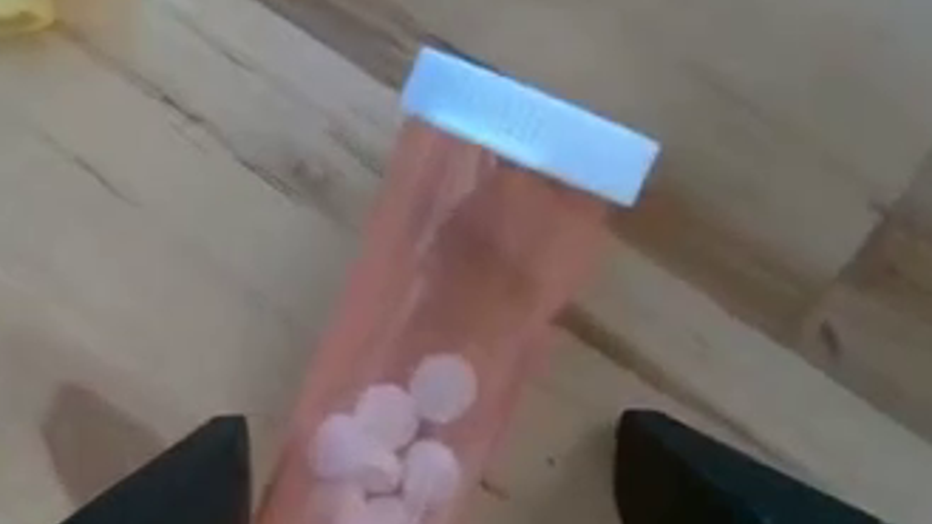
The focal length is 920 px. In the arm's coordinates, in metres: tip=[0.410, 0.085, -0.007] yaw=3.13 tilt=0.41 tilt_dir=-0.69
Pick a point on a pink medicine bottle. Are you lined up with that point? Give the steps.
Pink medicine bottle: at (375, 474)
Spot straight below the gripper: (452, 446)
Error right in the image ≈ -0.007 m
Error up in the image ≈ -0.002 m
Image right, in the arm's axes = (cos(yaw), sin(yaw)) = (cos(3.13), sin(3.13)) = (-1.000, 0.012)
Image up, in the arm's axes = (-sin(yaw), cos(yaw)) = (-0.012, -1.000)
Move = error right × image right + error up × image up = -0.007 × (-1.000, 0.012) + (-0.002) × (-0.012, -1.000) = (0.007, 0.002) m
Target = tip + move = (0.410, 0.085) + (0.007, 0.002) = (0.417, 0.087) m
Length of the move = √(0.007² + 0.002²) = 0.007 m
Lined up (within 0.02 m)? 0.007 < 0.02, so yes
